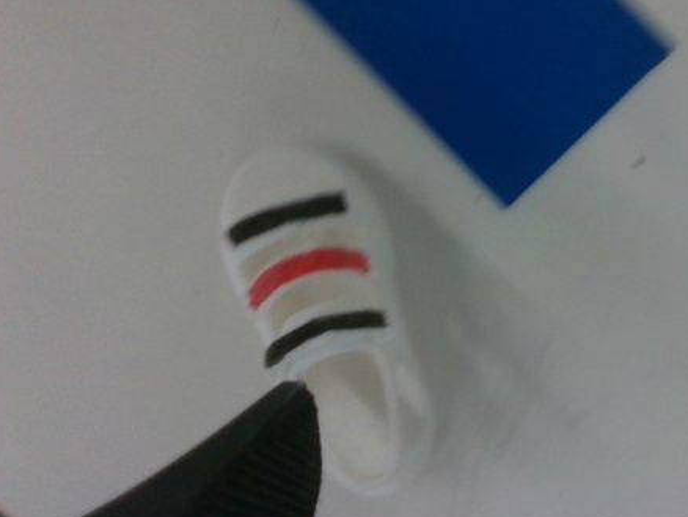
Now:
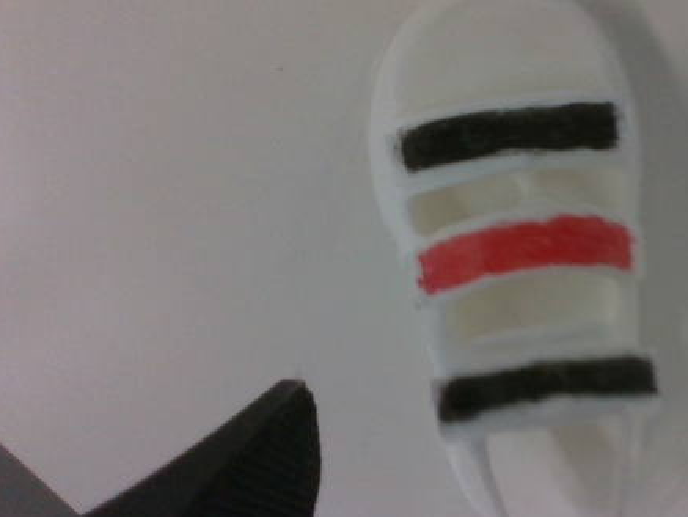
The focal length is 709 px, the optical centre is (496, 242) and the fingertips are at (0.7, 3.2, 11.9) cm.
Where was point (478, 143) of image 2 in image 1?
[270, 222]
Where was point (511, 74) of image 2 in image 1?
[294, 187]
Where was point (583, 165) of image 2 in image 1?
[336, 222]
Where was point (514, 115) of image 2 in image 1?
[287, 204]
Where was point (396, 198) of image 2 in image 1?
[235, 267]
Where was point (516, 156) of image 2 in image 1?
[292, 223]
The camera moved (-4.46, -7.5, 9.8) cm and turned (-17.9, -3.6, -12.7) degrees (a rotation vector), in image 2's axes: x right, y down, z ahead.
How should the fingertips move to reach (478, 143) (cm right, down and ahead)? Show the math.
Same point in image 1: (270, 222)
Lens distortion: small
Corrected for the turn = (270, 222) rotated by (17.9, 3.6, 12.7) degrees = (340, -54)
Disparity in y = -54 - 143 = -197 px
Pixels from centre = -54 - 242 = -296 px
Depth = (focal length · move down - pixels from centre · move ahead) / disparity = (709 · (-7.5) - (-296) · 9.8) / (-197) = (-5317.5 - (-2900.8)) / (-197) = -2416.7 / (-197) = 12.3 cm
Right of the camera = (x - centre x) · depth / focal length = (478 - 496) · 12.3 / 709 = -0.3 cm
Down from the camera = (y - centre y) · depth / focal length = (143 - 242) · 12.3 / 709 = -1.7 cm
From the fingertips = (right, down, depth) - fingertips = (-0.3, -1.7, 12.3) - (0.7, 3.2, 11.9) = (-1.0, -4.9, 0.4) cm
Would the fingertips close on that exact spot? no
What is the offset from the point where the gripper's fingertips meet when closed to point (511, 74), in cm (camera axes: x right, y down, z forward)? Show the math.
Same point in image 1: (294, 187)
Lens distortion: small
Corrected for the turn = (294, 187) rotated by (17.9, 3.6, 12.7) degrees = (370, -88)
Disparity in y = -88 - 74 = -162 px
Pixels from centre = -88 - 242 = -330 px
Depth = (focal length · move down - pixels from centre · move ahead) / disparity = (709 · (-7.5) - (-330) · 9.8) / (-162) = (-5317.5 - (-3234)) / (-162) = -2083.5 / (-162) = 12.9 cm
Right of the camera = (x - centre x) · depth / focal length = (511 - 496) · 12.9 / 709 = 0.3 cm
Down from the camera = (y - centre y) · depth / focal length = (74 - 242) · 12.9 / 709 = -3.1 cm
From the fingertips = (right, down, depth) - fingertips = (0.3, -3.1, 12.9) - (0.7, 3.2, 11.9) = (-0.4, -6.3, 1.0) cm
Would the fingertips close on that exact spot? no
